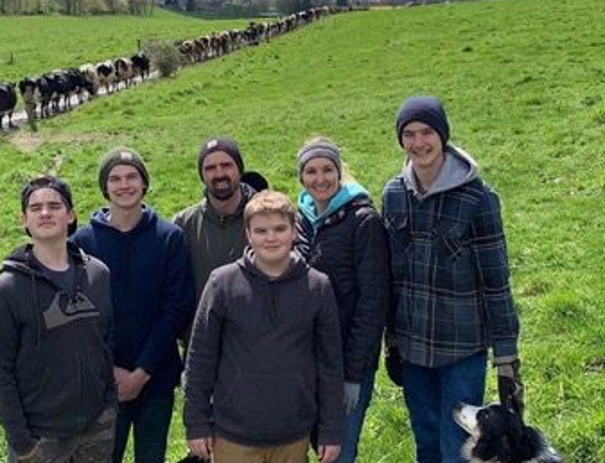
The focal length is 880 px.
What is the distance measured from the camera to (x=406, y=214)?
4.31 meters

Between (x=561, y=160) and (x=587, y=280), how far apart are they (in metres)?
5.59

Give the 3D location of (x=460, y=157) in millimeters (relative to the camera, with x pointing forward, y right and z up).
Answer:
(4227, 760, 358)

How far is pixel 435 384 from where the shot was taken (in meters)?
4.56

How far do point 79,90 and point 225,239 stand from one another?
29.5 metres

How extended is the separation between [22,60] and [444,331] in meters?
45.0

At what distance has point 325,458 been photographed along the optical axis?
167 inches

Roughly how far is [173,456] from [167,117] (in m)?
20.8

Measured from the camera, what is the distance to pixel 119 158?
4685mm

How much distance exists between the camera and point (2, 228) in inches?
580

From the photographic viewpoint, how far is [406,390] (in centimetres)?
464

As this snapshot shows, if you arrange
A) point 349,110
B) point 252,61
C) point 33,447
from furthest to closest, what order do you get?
point 252,61 > point 349,110 > point 33,447

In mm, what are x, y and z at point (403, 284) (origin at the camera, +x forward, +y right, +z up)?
(4403, 504, -265)

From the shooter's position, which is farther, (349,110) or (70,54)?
(70,54)

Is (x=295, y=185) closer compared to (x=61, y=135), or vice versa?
(x=295, y=185)

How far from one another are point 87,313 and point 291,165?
40.5 feet

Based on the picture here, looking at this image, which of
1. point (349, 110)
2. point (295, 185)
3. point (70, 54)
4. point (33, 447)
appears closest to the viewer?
point (33, 447)

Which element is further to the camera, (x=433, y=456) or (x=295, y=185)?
(x=295, y=185)

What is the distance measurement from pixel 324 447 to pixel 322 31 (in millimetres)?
49025

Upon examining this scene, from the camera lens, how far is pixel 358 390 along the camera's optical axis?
439 cm

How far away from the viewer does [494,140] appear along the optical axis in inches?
633

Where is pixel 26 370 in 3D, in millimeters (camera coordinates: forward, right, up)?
(4042, -1255, -633)

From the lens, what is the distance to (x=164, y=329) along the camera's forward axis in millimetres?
4775
